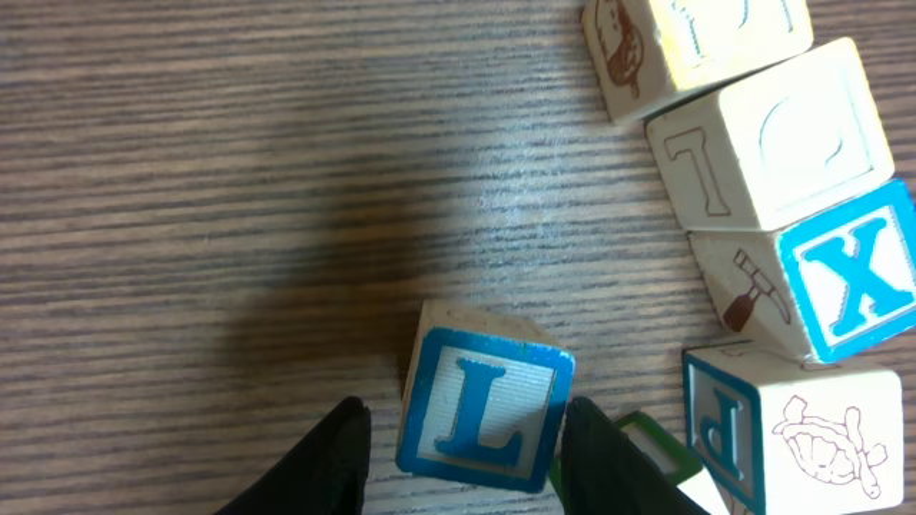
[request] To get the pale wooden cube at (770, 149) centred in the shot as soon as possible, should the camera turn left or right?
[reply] Right.
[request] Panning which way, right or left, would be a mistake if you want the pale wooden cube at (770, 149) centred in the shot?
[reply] Left.
